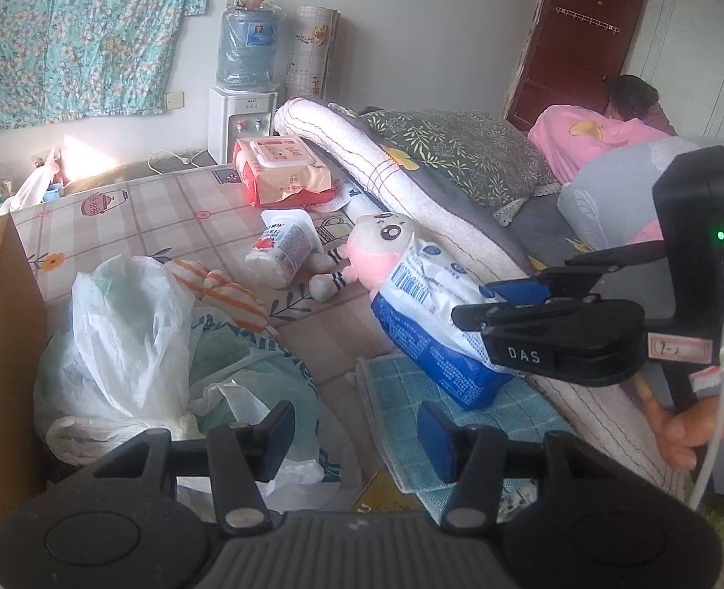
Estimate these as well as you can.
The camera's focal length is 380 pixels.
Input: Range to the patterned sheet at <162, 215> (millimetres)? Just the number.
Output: 452
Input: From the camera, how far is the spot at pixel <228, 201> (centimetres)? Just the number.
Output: 49.6
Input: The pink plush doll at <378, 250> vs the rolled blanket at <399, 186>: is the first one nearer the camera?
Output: yep
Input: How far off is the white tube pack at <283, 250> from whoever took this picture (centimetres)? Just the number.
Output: 35.7
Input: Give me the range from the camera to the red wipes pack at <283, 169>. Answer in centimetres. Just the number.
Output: 47.3
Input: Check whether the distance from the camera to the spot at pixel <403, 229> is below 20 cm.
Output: nope
